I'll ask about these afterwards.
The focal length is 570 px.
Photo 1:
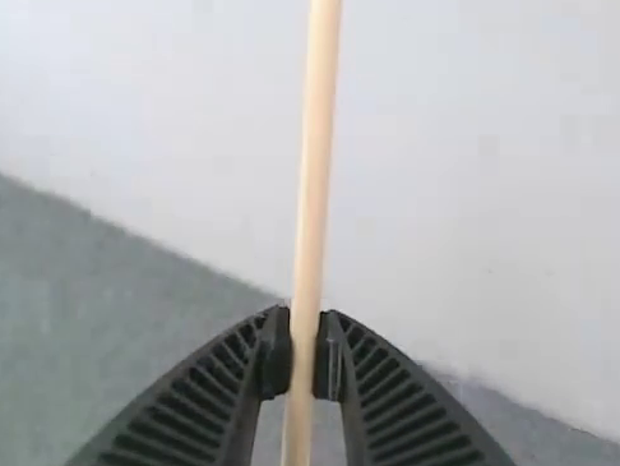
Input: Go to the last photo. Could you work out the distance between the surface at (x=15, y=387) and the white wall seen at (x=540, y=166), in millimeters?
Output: 391
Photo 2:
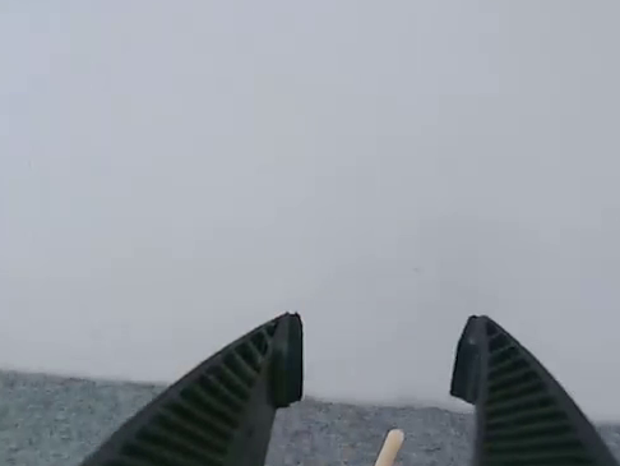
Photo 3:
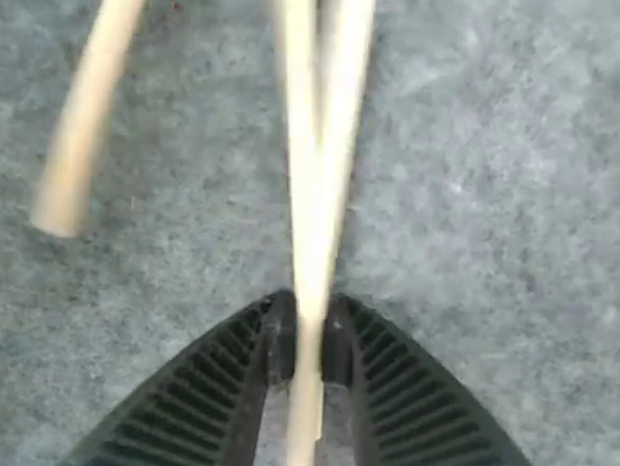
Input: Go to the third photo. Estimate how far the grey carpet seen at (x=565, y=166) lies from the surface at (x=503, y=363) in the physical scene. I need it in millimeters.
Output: 44
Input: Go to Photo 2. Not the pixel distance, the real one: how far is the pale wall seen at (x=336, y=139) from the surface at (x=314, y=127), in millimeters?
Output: 16
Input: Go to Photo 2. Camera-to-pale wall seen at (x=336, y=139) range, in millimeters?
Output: 373
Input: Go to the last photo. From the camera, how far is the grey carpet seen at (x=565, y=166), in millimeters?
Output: 110
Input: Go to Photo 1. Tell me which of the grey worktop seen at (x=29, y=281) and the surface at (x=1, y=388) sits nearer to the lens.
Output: surface at (x=1, y=388)
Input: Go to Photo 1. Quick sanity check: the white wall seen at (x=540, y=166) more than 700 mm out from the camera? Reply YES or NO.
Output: NO
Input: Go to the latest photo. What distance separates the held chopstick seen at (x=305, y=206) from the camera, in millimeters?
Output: 112
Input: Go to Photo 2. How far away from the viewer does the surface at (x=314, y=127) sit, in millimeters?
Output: 369
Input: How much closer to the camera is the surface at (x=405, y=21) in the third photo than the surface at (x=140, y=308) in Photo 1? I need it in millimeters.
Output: 378
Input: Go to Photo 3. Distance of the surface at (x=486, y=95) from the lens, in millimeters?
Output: 107
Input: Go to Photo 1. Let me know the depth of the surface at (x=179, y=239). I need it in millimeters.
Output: 542
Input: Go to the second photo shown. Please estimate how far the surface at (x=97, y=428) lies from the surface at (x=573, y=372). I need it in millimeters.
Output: 374
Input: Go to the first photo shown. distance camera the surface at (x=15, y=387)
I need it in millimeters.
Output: 415
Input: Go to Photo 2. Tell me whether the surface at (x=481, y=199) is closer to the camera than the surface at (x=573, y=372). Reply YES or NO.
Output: YES
